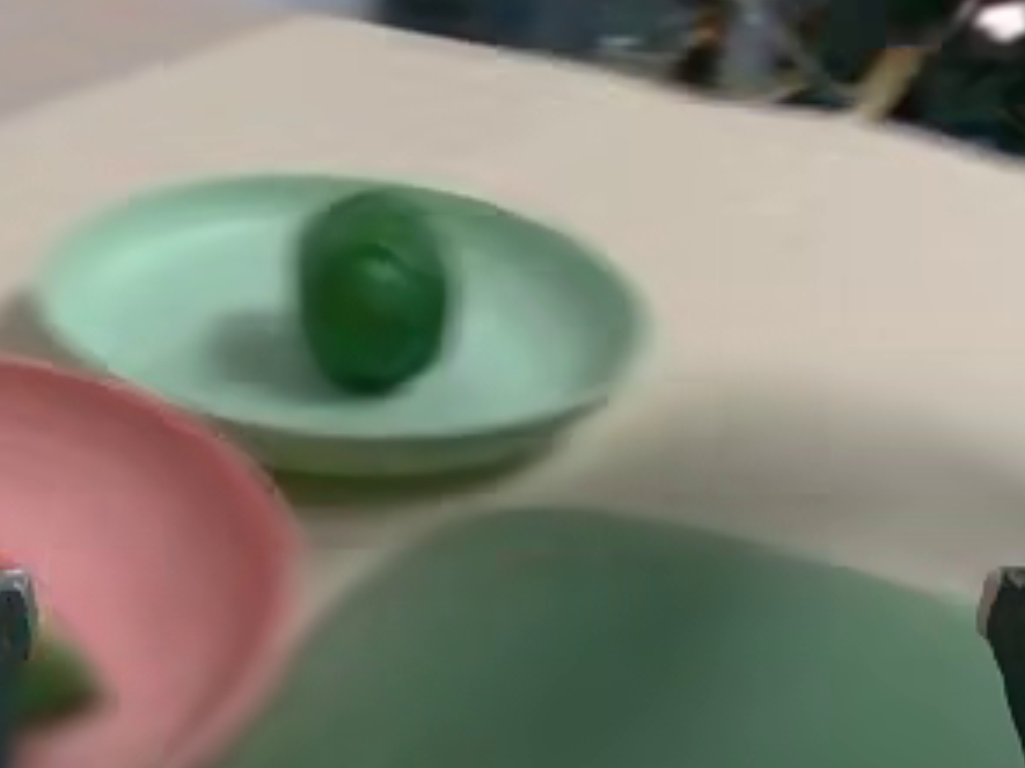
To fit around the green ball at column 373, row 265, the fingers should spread 46 millimeters.
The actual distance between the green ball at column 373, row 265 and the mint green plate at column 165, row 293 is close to 90 millimeters.
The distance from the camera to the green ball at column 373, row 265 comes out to 407 millimeters.
